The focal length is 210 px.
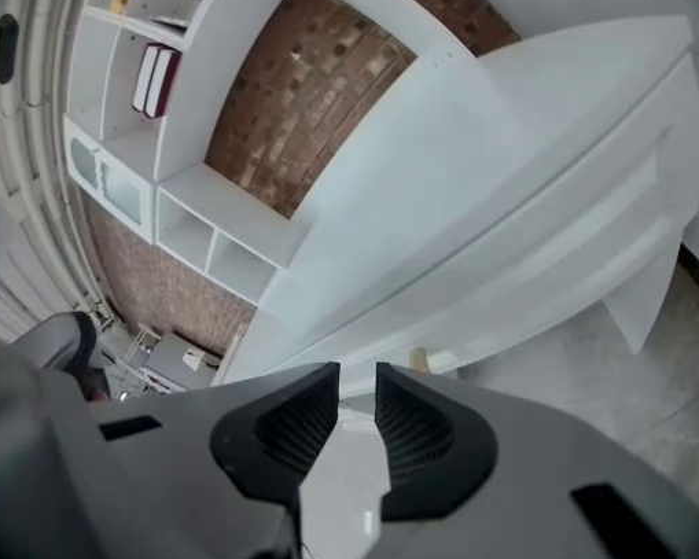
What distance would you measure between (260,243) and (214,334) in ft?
5.840

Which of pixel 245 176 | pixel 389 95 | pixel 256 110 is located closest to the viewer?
pixel 389 95

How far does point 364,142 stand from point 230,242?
0.655 metres

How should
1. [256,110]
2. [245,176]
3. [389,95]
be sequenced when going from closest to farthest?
1. [389,95]
2. [256,110]
3. [245,176]

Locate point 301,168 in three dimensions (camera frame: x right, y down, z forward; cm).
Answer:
(-18.2, -40.9, 69.7)

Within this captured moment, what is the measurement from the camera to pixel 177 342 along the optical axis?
1998 mm

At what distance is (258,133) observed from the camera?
614mm

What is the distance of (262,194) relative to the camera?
78.9 centimetres

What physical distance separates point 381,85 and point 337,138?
22.1 centimetres

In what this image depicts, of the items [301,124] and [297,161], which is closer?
[301,124]

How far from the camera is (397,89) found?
421mm

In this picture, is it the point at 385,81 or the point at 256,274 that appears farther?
the point at 256,274

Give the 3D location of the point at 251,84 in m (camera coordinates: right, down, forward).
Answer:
(-0.336, -0.642, 0.490)

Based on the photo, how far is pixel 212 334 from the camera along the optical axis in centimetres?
189.6

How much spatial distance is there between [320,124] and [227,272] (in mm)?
657

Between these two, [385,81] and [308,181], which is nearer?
[385,81]

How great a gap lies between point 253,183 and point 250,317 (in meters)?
1.096

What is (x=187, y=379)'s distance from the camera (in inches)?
71.83

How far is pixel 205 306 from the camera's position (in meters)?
1.538

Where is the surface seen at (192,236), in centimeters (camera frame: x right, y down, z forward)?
(-64.5, -16.4, 73.1)

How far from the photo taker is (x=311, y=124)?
1.911ft

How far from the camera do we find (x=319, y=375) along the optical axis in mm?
93

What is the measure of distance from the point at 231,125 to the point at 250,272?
0.588 metres
